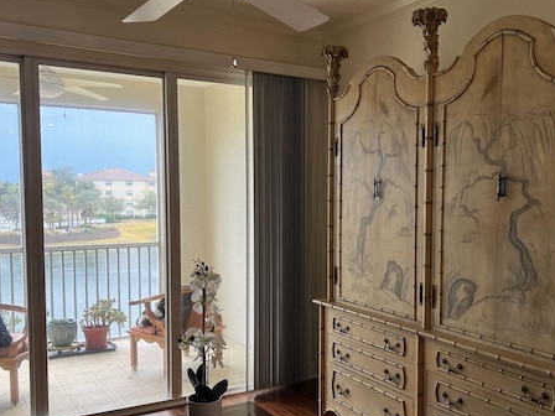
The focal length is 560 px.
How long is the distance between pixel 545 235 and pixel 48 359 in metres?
2.98

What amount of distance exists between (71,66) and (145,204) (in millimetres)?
969

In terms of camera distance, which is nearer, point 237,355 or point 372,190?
point 372,190

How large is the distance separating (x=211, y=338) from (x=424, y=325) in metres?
1.11

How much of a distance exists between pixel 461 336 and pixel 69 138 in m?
2.61

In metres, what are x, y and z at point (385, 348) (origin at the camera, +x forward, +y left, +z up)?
(2.95, -0.58, -0.75)

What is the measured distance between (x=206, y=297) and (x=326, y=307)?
4.40ft

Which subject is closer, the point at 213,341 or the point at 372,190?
the point at 213,341

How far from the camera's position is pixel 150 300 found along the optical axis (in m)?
3.88

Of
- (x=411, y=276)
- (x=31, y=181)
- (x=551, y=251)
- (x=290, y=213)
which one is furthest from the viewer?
(x=290, y=213)

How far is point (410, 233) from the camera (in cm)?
284

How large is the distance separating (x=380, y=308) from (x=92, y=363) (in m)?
1.97

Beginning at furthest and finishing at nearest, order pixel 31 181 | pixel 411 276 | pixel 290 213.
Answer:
pixel 290 213 > pixel 31 181 > pixel 411 276

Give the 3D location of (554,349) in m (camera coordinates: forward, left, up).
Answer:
(2.11, -1.08, -0.55)

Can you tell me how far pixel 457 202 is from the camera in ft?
8.44

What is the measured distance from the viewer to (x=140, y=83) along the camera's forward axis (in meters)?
3.82

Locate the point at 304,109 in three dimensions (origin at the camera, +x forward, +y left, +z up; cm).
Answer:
(423, -20, 73)

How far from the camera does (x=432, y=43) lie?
107 inches

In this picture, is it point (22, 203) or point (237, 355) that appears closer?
point (22, 203)

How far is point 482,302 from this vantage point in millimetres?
2434

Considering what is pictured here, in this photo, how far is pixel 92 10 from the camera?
140 inches

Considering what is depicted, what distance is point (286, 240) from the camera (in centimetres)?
416

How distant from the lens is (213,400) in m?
2.21
